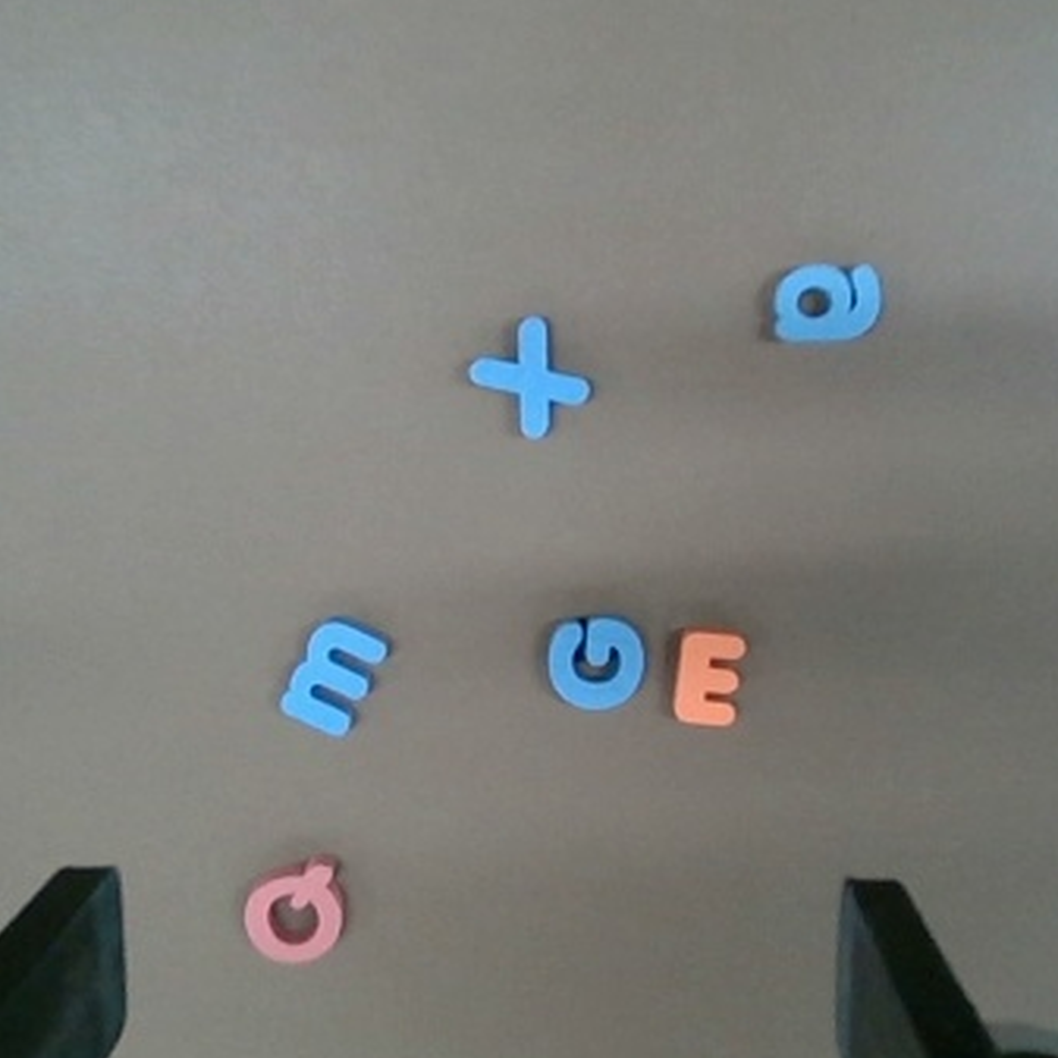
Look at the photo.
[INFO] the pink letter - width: 3.4 cm
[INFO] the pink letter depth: 42.2 cm
